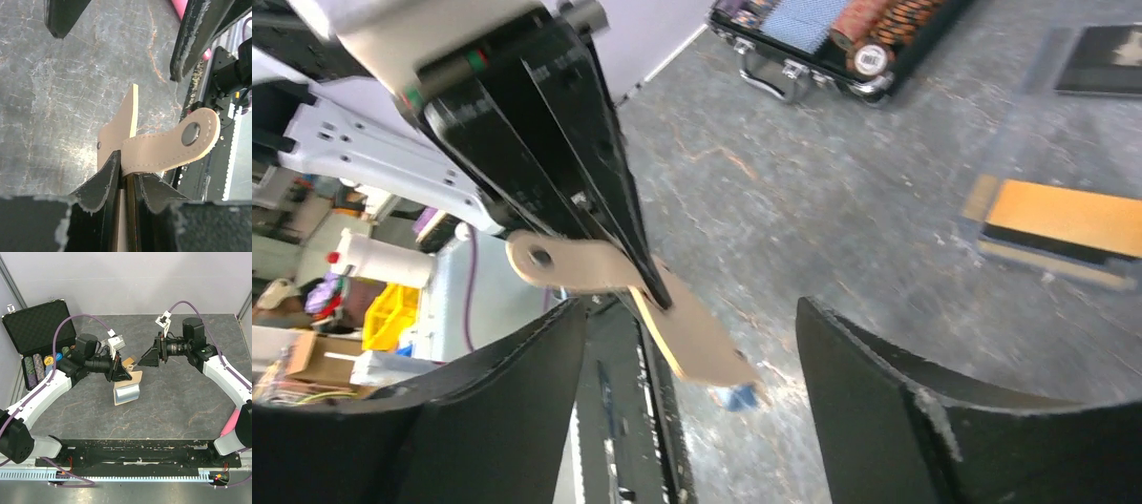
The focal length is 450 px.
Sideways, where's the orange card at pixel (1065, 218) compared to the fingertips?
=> 24.8 cm to the right to line up with the orange card at pixel (1065, 218).
